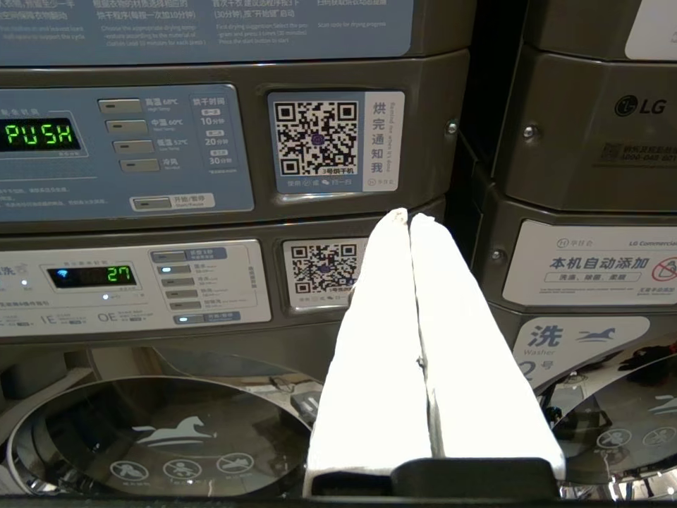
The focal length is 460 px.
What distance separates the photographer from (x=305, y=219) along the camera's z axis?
15.92 inches

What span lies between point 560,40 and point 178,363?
48.8 centimetres

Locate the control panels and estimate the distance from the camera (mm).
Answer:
(84, 151), 345 mm

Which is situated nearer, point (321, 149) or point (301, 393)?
point (321, 149)

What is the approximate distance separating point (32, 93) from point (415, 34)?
0.258 meters

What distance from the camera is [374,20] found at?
304 mm

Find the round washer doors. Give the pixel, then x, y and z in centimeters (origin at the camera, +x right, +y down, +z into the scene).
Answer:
(162, 430), at (-23.6, 23.8, 63.6)

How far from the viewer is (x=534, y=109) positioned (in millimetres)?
369

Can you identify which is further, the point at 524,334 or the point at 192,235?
the point at 524,334

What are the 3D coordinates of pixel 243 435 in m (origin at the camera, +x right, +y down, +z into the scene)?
(-0.131, 0.252, 0.649)

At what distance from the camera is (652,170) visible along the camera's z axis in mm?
377

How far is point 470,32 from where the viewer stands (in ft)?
1.115

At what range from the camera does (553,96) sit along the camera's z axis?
1.164 feet

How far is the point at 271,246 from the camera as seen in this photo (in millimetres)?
419

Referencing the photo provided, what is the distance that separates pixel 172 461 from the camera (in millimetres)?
677

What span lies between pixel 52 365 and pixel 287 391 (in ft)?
0.859

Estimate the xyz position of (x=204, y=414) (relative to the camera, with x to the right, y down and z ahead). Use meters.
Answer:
(-0.175, 0.210, 0.618)

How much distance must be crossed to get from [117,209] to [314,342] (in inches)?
9.42
